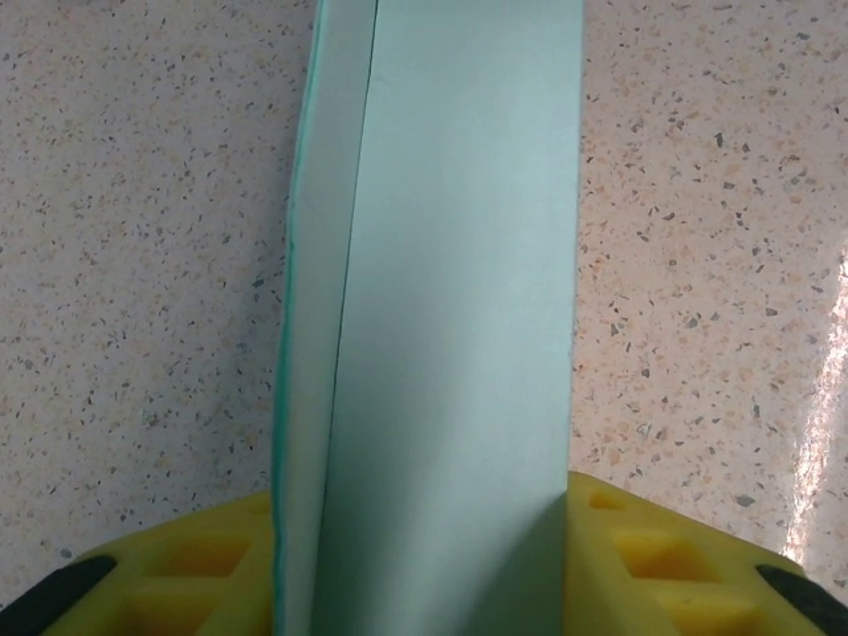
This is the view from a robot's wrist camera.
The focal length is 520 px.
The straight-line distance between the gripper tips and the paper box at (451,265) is 4.4cm.
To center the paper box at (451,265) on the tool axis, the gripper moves 0.3cm right and 4.2cm up.
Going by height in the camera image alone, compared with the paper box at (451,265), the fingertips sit lower.
